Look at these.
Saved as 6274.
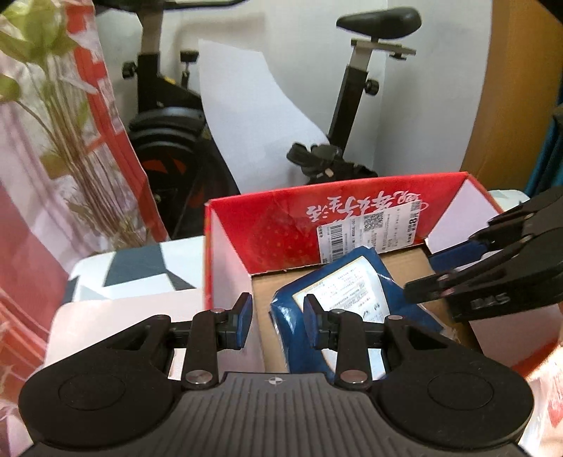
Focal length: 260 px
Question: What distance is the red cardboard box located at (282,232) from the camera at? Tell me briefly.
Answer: Looks like 10.6 in.

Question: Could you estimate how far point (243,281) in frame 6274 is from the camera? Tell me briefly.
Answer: 10.7 in or so.

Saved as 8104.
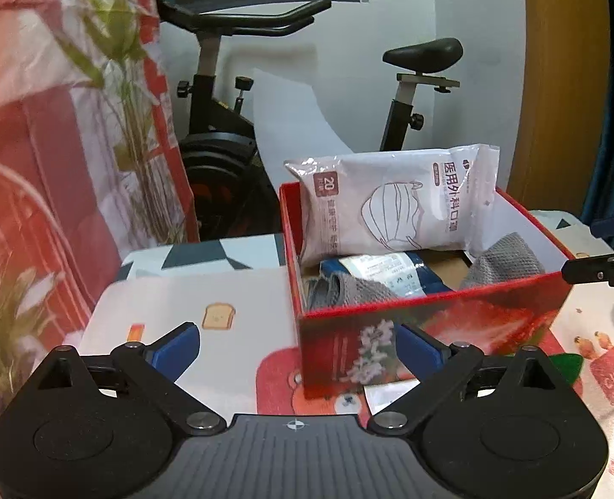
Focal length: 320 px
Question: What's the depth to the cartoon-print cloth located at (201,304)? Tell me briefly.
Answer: 16.0 in, roughly.

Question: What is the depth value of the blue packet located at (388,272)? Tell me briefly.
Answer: The depth is 15.3 in.

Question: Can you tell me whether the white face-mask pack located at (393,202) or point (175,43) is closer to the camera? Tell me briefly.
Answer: The white face-mask pack located at (393,202) is nearer.

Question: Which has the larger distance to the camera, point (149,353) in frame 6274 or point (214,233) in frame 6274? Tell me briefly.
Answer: Looks like point (214,233) in frame 6274.

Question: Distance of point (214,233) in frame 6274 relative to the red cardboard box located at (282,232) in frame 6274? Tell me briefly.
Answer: Roughly 3.1 in.

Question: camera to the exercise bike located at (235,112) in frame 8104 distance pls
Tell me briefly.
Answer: 32.9 in from the camera.

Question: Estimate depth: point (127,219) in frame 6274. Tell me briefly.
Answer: Point (127,219) in frame 6274 sits about 21.6 in away.

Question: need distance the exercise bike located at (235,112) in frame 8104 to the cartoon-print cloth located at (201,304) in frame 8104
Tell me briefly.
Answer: Approximately 25.1 in.

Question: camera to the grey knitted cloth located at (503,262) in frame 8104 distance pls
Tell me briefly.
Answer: About 11.6 in.

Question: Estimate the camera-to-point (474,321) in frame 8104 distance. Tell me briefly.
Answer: 9.9 in or so.

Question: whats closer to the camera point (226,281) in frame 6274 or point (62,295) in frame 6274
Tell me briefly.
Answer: Point (226,281) in frame 6274 is nearer.

